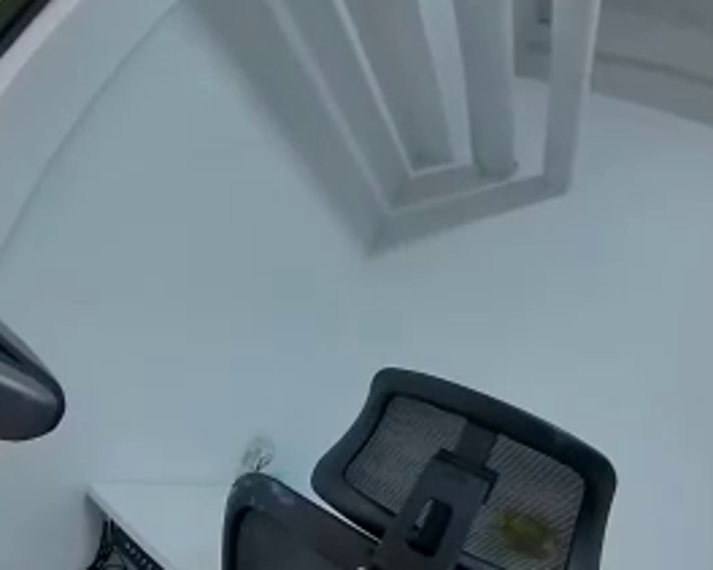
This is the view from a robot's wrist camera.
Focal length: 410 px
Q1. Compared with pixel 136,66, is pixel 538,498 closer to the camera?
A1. Yes.

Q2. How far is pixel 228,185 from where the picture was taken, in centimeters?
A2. 77.1cm, roughly.

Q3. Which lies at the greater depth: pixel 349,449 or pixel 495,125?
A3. Farther: pixel 495,125

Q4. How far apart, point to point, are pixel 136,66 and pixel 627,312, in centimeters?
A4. The distance is about 114.1cm.

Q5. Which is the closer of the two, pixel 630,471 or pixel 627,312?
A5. The closer one is pixel 630,471.

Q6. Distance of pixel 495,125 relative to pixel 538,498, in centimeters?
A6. It's about 88.3cm.

